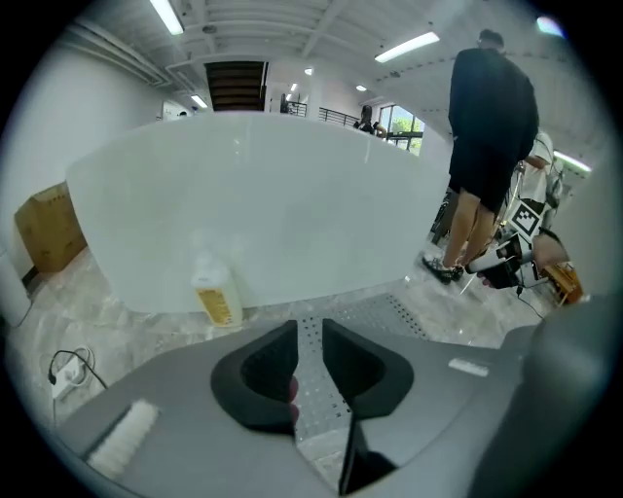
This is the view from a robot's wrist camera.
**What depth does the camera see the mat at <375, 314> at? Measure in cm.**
about 51.5 cm

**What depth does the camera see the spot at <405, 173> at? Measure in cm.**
about 41.2 cm

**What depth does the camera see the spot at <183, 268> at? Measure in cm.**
about 34.3 cm

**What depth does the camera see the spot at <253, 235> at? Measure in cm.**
about 37.1 cm

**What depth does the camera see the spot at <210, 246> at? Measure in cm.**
about 34.4 cm

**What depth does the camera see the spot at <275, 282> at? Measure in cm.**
about 46.9 cm

